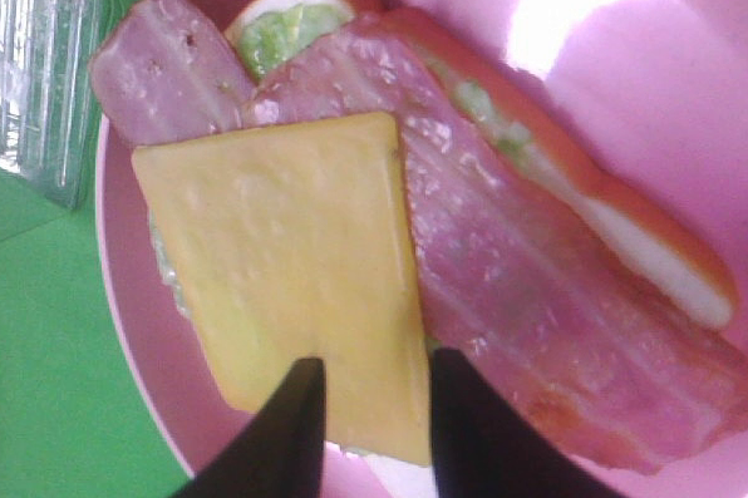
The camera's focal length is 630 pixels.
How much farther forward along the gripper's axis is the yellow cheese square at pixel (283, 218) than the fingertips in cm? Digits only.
4.5

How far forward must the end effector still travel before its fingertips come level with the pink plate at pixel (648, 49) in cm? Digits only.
3.8

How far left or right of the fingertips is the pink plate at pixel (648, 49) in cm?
6.0 right

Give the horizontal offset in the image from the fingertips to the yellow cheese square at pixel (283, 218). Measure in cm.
2.0 left

